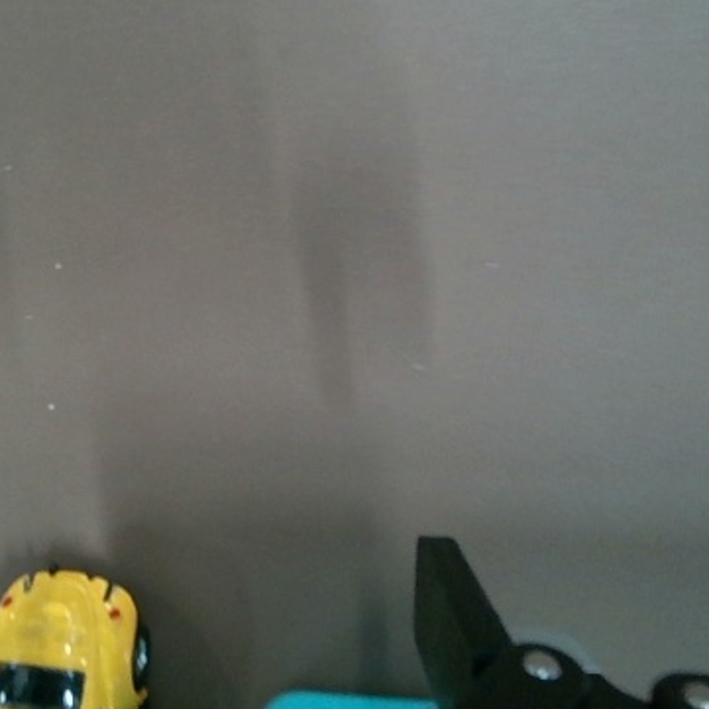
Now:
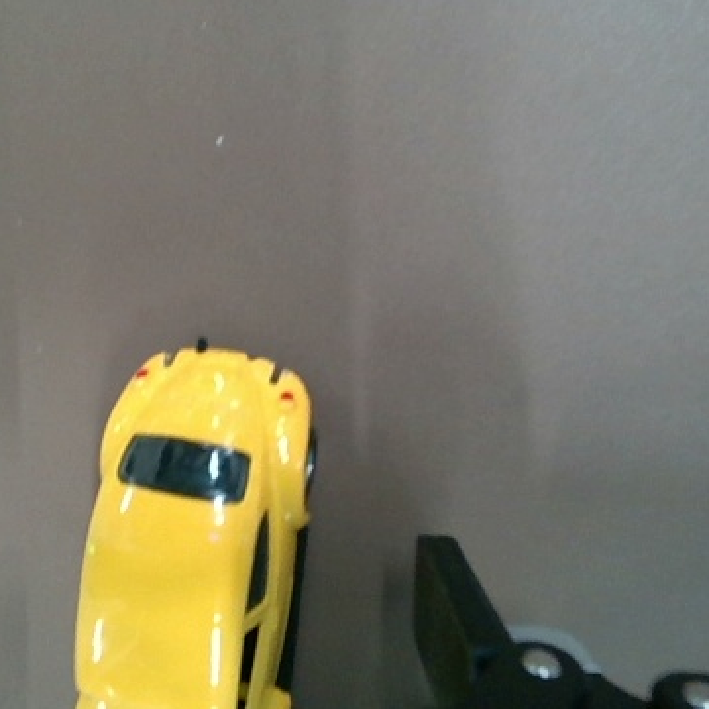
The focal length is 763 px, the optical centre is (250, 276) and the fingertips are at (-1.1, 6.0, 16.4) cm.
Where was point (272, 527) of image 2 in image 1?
out of view
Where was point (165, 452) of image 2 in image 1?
[22, 678]
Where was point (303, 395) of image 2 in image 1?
[130, 609]
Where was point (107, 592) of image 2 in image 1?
out of view
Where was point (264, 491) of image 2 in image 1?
[97, 697]
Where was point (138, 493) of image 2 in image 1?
out of view
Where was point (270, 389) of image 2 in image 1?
[102, 609]
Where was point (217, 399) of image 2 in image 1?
[60, 627]
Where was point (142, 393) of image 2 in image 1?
[7, 620]
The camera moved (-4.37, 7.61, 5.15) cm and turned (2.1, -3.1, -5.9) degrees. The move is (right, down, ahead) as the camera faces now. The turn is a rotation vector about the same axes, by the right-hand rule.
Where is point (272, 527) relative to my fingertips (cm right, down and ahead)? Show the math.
Same point in image 1: out of view, so can't triangulate
Depth ≈ 15.0 cm
Right of the camera = (x − centre x) × depth ÷ focal length = (272 − 250) × 15.0 ÷ 763 = 0.4 cm
Down from the camera = (y − centre y) × depth ÷ focal length = (527 − 276) × 15.0 ÷ 763 = 4.9 cm
Offset = (right, down, depth) − fingertips = (0.4, 4.9, 15.0) − (-1.1, 6.0, 16.4) = (1.5, -1.1, -1.4) cm
Between the fingers? maybe
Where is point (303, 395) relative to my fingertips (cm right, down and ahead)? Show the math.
Same point in image 1: (130, 609)
Lens distortion: small
Without the rotation = (130, 609) rotated by (-2.1, 3.1, 5.9) degrees = (135, 628)
Disparity in y = 628 − 395 = 233 px
Pixels from centre = 628 − 276 = 352 px
Depth = (focal length × move down − pixels from centre × move ahead) ÷ disparity = (763 × 7.61 − 352 × 5.15) ÷ 233 = (5806.43 − 1812.8) ÷ 233 = 3993.63 ÷ 233 = 17.1 cm
Right of the camera = (x − centre x) × depth ÷ focal length = (303 − 250) × 17.1 ÷ 763 = 1.2 cm
Down from the camera = (y − centre y) × depth ÷ focal length = (395 − 276) × 17.1 ÷ 763 = 2.7 cm
Offset = (right, down, depth) − fingertips = (1.2, 2.7, 17.1) − (-1.1, 6.0, 16.4) = (2.3, -3.3, 0.7) cm
Between the fingers? no
